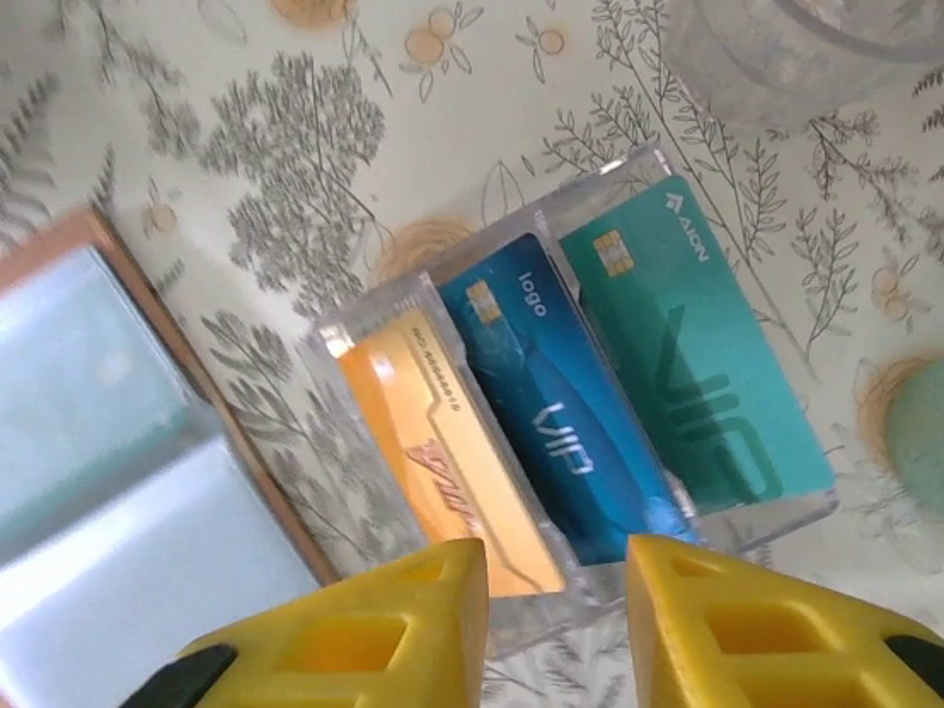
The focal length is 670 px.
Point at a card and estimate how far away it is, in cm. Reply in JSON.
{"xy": [665, 302], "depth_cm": 17.1}
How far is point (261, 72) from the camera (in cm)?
21.8
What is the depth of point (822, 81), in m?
0.159
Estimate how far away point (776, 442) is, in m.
0.167
